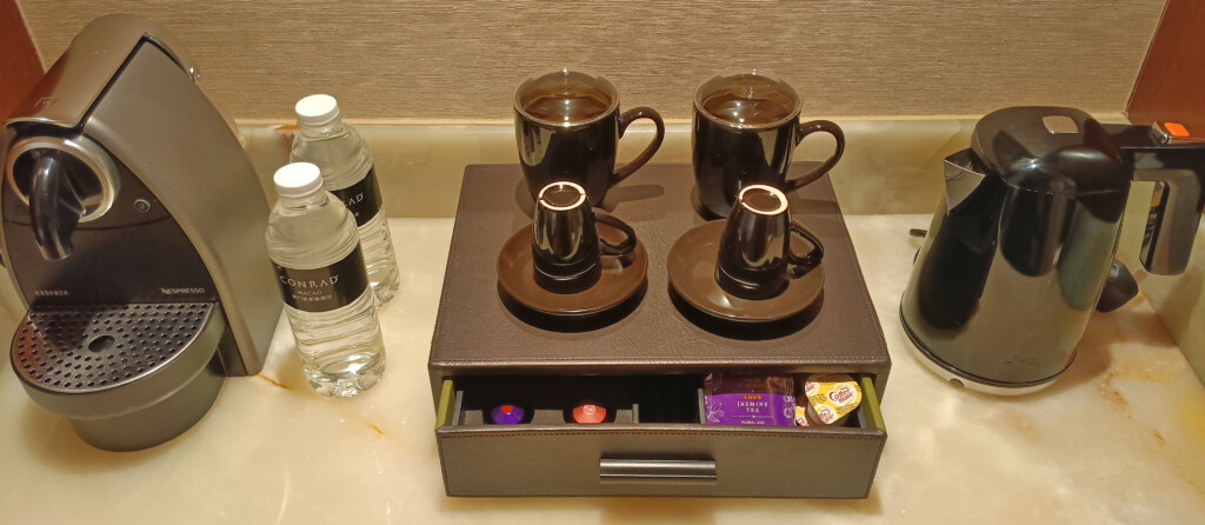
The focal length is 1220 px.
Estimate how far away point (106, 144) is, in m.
0.849
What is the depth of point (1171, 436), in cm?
97.4
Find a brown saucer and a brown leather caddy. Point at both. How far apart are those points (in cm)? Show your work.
Brown saucer: pixel (723, 303), depth ≈ 92.9 cm
Brown leather caddy: pixel (641, 365), depth ≈ 90.3 cm
Difference across the image ≈ 7.8 cm
Depth difference = 92.9 − 90.3 = 2.6 cm
Distance = √(difference across the image² + depth difference²) = √(7.8² + 2.6²) = 8.2 cm
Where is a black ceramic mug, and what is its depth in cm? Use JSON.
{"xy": [750, 138], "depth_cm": 96.7}
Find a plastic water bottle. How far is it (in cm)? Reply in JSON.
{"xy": [323, 285], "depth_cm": 91.6}
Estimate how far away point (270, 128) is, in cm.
112.7
